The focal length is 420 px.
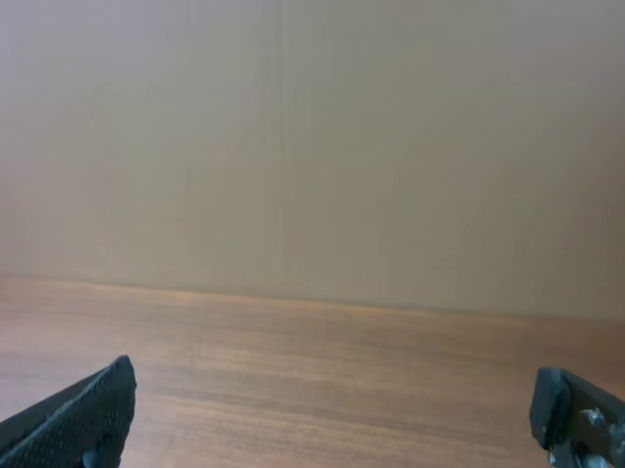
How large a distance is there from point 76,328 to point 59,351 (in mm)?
57

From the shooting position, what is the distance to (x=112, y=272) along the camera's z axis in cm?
73.9

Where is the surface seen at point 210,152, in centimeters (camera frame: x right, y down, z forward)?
(-14.6, -11.8, 61.9)

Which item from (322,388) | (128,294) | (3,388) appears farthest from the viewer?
(128,294)

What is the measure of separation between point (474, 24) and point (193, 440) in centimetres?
53.8

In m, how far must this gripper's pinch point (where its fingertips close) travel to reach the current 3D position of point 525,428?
0.39

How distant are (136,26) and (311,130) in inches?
10.94

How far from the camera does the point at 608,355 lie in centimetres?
48.0

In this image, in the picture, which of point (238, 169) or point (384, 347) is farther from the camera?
point (238, 169)

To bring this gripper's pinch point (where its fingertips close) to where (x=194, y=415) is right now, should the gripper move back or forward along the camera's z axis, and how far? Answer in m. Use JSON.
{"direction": "forward", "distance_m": 0.345}

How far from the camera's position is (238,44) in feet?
1.82

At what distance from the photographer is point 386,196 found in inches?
22.58

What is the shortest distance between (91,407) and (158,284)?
2.220ft

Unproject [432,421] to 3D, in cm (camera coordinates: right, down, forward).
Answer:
(11.9, 18.5, 40.7)

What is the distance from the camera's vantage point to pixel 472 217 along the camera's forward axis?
1.809 ft

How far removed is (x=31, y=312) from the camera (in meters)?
0.67

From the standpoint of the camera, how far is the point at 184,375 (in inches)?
19.74

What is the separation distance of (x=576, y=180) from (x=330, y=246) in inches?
13.17

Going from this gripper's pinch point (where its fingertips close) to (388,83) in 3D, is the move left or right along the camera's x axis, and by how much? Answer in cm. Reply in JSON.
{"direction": "right", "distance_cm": 9.0}

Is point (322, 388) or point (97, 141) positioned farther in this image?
point (97, 141)

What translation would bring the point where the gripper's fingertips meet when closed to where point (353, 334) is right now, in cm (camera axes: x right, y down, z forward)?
(4.9, 9.8, 46.1)

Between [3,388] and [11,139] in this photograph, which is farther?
[11,139]

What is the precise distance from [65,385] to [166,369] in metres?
0.11

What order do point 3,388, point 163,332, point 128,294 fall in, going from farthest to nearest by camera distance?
point 128,294 → point 163,332 → point 3,388

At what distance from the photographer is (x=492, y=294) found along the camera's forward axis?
0.58m

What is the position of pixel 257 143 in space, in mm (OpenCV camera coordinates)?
(-76, -127, 596)

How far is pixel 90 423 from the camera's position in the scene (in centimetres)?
8.1
